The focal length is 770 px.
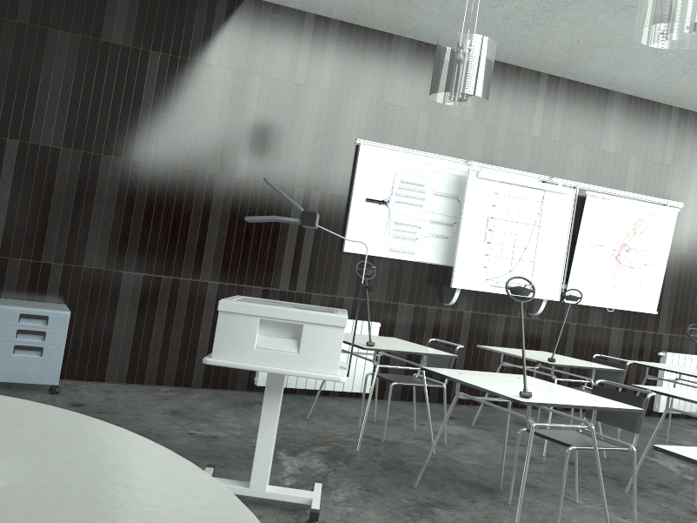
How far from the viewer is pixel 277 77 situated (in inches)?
254

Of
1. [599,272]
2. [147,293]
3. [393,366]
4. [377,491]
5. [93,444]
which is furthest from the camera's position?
[599,272]

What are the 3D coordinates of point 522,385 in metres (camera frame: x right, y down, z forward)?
(0.89, 0.63, 4.00)

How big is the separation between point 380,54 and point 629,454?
12.7 feet

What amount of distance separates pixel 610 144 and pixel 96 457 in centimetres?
739

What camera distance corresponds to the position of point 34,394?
5206 mm

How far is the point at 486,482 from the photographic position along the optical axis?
4.58 m

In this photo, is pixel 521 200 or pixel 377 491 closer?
pixel 377 491

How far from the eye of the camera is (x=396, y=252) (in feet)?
22.7

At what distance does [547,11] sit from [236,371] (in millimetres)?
4005

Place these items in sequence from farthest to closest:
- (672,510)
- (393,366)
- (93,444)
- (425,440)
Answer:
(425,440) > (393,366) > (672,510) > (93,444)

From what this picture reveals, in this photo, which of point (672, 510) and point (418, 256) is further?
point (418, 256)

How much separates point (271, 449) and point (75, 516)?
2.50 meters

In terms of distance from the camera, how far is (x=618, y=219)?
7763 millimetres

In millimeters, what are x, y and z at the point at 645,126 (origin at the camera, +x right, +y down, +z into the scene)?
(3051, -1390, 8065)

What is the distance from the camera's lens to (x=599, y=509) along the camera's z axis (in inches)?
171

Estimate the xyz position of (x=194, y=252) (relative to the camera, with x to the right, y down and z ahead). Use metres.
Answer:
(-1.25, -0.07, 6.19)

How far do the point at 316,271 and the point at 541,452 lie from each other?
2.32 meters

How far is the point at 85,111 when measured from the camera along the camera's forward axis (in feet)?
19.1

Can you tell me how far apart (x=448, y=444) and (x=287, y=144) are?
2.76 m

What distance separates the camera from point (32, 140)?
18.6 feet

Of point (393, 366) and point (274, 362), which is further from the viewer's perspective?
point (393, 366)

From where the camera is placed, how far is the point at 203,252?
20.4ft
